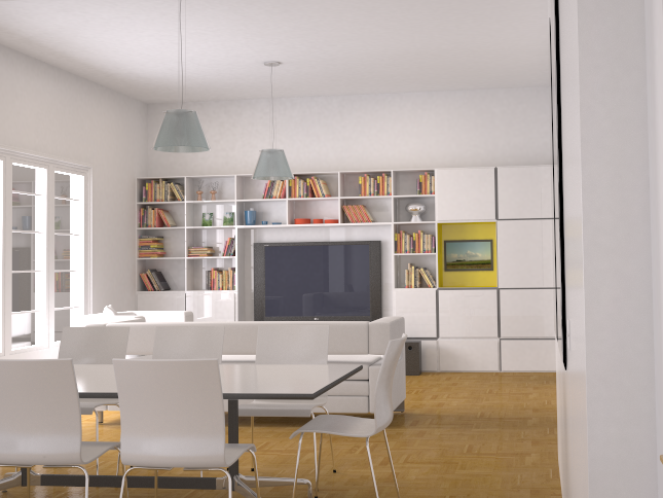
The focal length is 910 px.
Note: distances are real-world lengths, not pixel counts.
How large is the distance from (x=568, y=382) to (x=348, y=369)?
1907mm

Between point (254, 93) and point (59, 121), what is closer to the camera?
point (59, 121)

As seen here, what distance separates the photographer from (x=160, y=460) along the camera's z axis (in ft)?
13.2

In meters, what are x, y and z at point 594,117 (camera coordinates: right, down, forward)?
(0.65, -0.32, 2.20)

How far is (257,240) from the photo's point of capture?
468 inches

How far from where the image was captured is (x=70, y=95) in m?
10.3

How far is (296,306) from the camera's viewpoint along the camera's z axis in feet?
38.3

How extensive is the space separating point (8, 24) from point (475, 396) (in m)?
5.54

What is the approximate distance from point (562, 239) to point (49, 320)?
7.40 meters

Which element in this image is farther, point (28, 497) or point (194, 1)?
point (194, 1)

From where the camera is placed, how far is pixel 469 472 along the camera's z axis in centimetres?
572

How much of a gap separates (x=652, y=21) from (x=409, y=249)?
9.17 metres

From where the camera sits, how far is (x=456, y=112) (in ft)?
37.4

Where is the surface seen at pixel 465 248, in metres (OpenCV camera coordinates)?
(1.67, -0.01, 11.27)

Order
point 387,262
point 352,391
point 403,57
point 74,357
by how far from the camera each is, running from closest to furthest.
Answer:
point 74,357
point 352,391
point 403,57
point 387,262

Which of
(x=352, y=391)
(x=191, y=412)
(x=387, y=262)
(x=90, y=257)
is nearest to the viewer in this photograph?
(x=191, y=412)

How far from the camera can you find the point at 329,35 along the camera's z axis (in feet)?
28.4

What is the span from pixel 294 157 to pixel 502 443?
614 cm

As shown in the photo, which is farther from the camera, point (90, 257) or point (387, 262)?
point (387, 262)

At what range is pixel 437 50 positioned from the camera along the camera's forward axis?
928cm

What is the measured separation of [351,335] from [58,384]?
3.56 meters

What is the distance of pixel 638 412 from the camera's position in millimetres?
2168

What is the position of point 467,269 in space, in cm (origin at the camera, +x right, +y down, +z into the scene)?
(169, 25, 1126)
